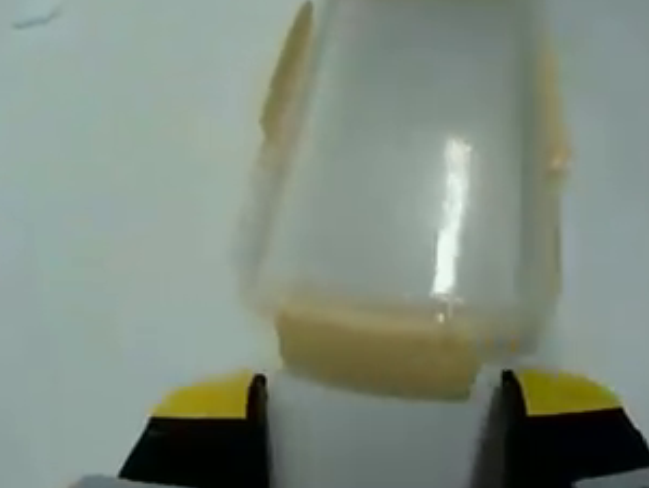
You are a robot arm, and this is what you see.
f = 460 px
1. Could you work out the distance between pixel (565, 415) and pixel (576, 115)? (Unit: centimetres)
Approximately 13.2 cm.
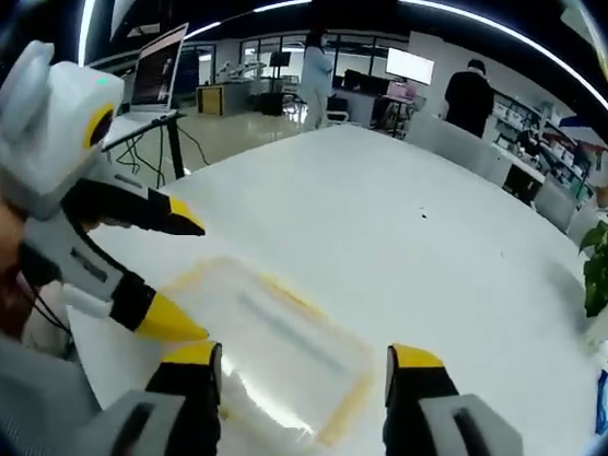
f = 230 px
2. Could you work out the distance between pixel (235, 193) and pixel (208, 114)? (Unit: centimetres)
Approximately 477.5 cm.
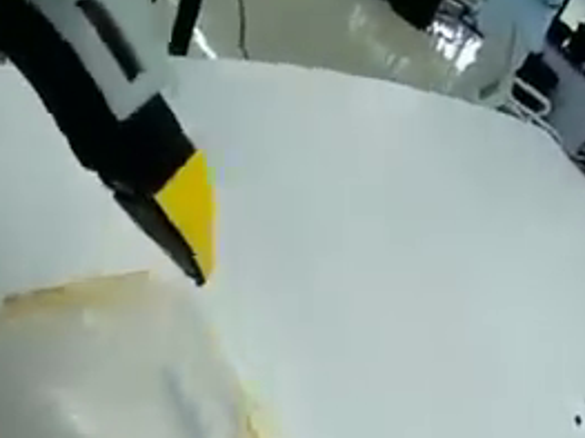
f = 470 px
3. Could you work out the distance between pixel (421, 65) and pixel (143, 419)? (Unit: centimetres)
Approximately 346.5 cm.
